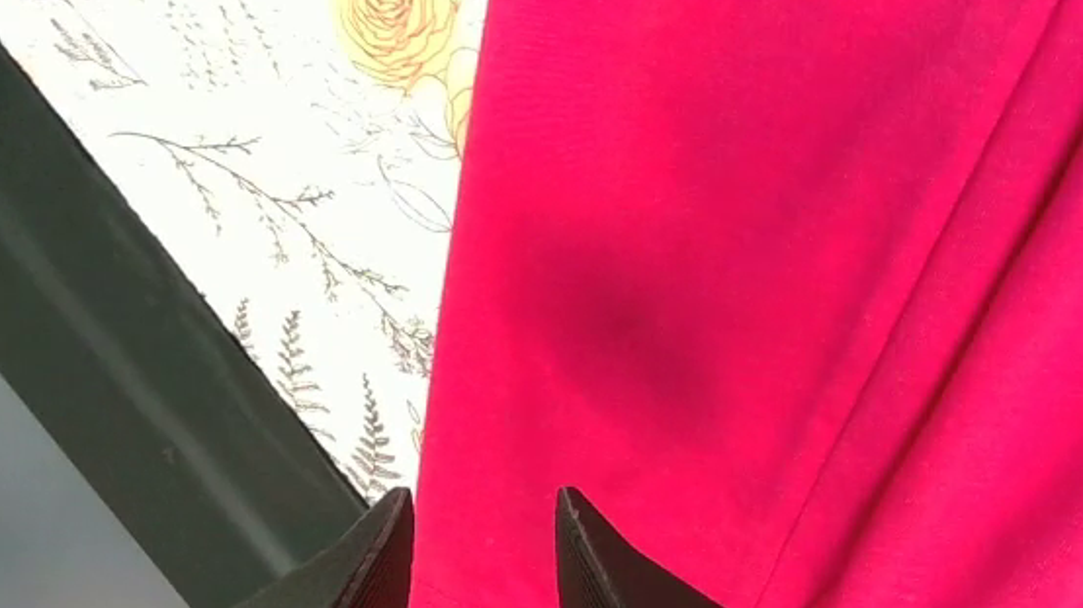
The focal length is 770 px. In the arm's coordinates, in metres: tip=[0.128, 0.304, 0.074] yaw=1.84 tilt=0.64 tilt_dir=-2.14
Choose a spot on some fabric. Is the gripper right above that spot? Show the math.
Fabric: pixel (782, 270)
Where the gripper would land: (565, 420)
Offset right in the image ≈ 0.044 m
Offset up in the image ≈ 0.041 m
Image right, in the arm's axes = (cos(yaw), sin(yaw)) = (cos(1.84), sin(1.84)) = (-0.266, 0.964)
Image up, in the arm's axes = (-sin(yaw), cos(yaw)) = (-0.964, -0.266)
Move = offset right * image right + offset up * image up = 0.044 * (-0.266, 0.964) + 0.041 * (-0.964, -0.266) = (-0.051, 0.032) m
New position = tip + move = (0.128, 0.304) + (-0.051, 0.032) = (0.077, 0.336) m
Length of the move = sqrt((-0.051)^2 + 0.032^2) = 0.060 m
Lined up (within 0.02 m)? 0.060 >= 0.02, so no
